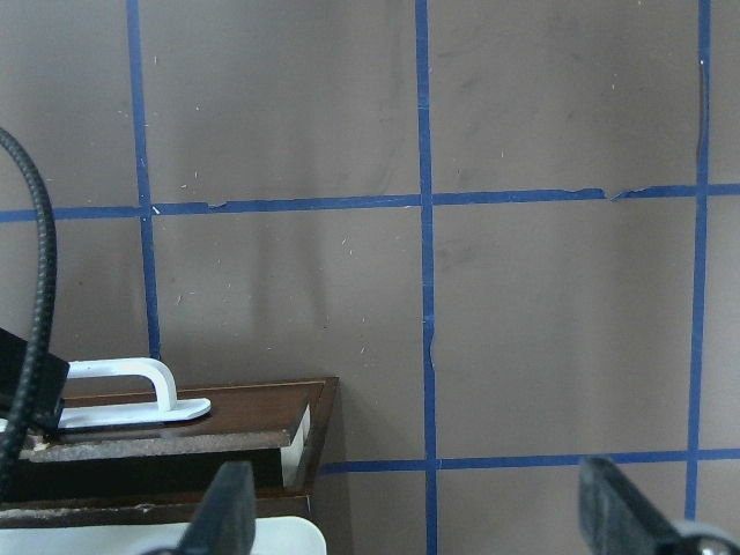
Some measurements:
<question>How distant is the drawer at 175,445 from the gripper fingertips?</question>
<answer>About 0.195 m</answer>
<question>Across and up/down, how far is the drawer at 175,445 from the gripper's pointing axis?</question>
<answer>Left 0.126 m; down 0.052 m</answer>
